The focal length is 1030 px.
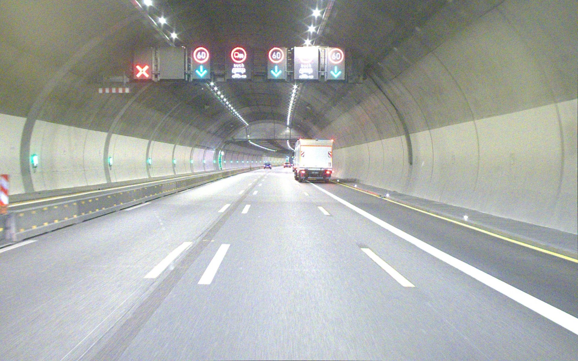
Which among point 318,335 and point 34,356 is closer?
point 34,356

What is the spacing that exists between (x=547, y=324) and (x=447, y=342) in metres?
1.70

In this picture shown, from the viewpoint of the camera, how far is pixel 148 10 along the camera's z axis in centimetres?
3972

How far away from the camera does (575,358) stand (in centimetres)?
843

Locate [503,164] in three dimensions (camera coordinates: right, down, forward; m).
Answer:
(6.75, -0.38, 32.12)

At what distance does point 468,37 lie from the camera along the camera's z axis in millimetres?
29598

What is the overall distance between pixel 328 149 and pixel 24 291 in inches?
2656

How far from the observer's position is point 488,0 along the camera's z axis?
25127mm

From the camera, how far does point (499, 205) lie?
31439mm

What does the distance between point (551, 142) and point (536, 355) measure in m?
18.6

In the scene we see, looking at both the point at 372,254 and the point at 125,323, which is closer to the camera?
the point at 125,323

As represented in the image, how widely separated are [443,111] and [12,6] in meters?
18.7

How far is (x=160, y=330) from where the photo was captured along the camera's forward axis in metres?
9.32

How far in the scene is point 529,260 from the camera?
17740 millimetres

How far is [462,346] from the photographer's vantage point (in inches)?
349

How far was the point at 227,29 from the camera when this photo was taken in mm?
51526

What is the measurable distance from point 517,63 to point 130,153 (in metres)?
43.5

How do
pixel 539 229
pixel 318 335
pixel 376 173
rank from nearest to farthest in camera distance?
pixel 318 335, pixel 539 229, pixel 376 173

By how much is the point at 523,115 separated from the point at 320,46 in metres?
20.2

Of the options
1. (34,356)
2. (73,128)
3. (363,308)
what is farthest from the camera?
(73,128)

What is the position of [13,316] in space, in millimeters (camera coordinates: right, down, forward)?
(-2689, 1358, 10130)

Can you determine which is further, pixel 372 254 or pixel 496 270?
pixel 372 254

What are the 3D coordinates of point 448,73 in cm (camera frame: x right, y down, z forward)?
(561, -355, 3581)
